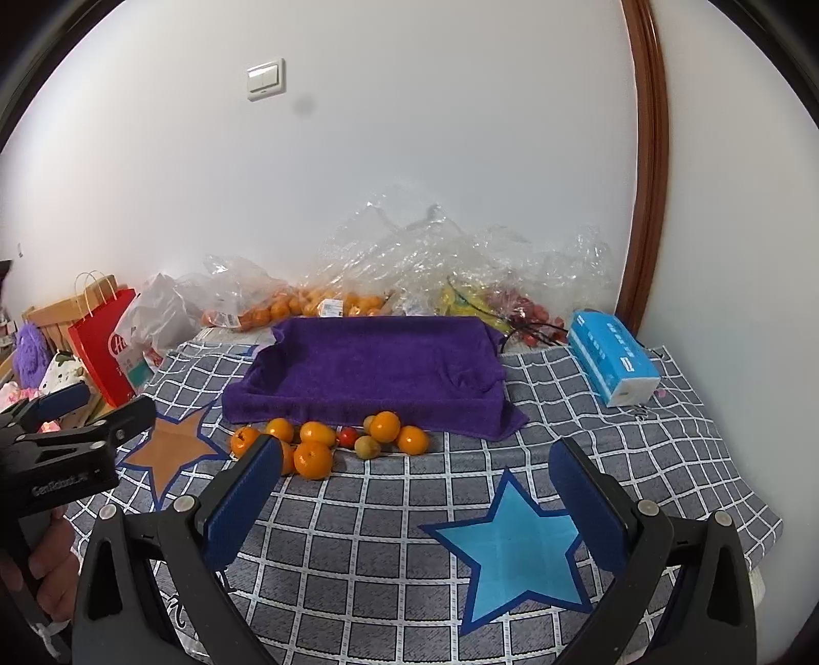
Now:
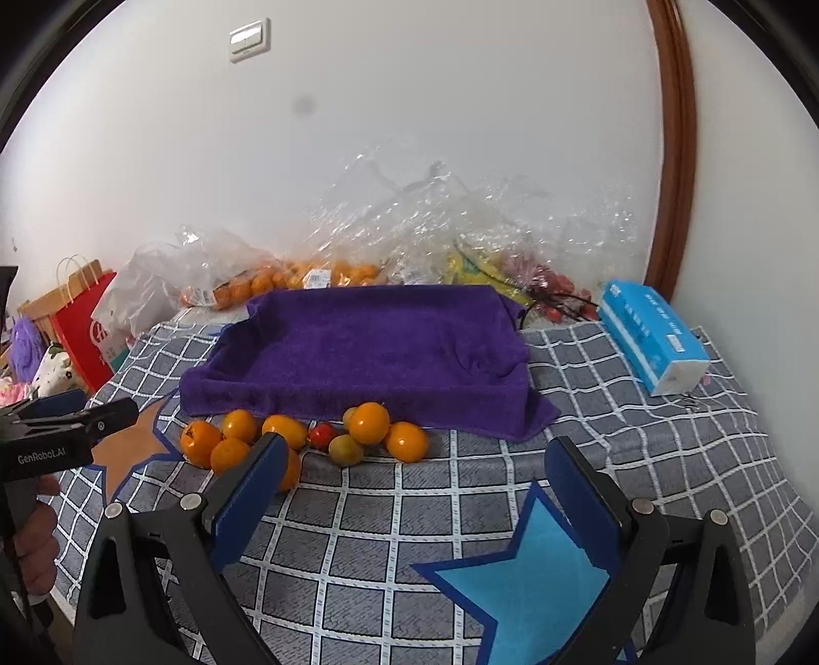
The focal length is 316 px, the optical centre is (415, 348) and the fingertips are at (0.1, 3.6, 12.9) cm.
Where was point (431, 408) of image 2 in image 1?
[431, 416]
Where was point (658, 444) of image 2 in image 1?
[605, 443]
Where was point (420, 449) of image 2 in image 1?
[422, 446]
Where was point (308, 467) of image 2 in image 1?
[338, 460]
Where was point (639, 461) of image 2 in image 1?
[589, 455]
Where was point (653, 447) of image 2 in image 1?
[602, 446]
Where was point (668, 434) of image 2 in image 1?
[616, 436]
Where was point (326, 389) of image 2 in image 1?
[349, 401]
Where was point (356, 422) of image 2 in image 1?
[375, 426]
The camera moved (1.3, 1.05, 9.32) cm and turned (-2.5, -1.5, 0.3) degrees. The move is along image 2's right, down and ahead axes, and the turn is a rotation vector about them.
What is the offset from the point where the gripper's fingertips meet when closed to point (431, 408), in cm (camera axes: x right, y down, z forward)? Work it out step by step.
Same point in image 1: (431, 416)
Lens distortion: small
Corrected for the turn = (431, 416) rotated by (2.5, 1.5, -0.3) degrees = (439, 402)
Parallax in x = 439 - 431 = 8 px, too small to triangulate
Depth by eye ≈ 26.8 cm
Right of the camera = (x - centre x) × depth / focal length = (431 - 415) × 26.8 / 316 = 1.4 cm
Down from the camera = (y - centre y) × depth / focal length = (408 - 348) × 26.8 / 316 = 5.1 cm
From the fingertips = (right, down, depth) - fingertips = (1.4, 5.1, 26.8) - (0.1, 3.6, 12.9) = (1.3, 1.5, 13.9) cm
Between the fingers? no
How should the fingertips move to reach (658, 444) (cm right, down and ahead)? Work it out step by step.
Same point in image 1: (605, 443)
Lens distortion: too large to triangulate
Depth by eye ≈ 20.9 cm
Right of the camera ≈ 21.5 cm
Down from the camera ≈ 8.5 cm
From the fingertips = (right, down, depth) - fingertips = (21.5, 8.5, 20.9) - (0.1, 3.6, 12.9) = (21.4, 4.9, 8.0) cm
Between the fingers? no
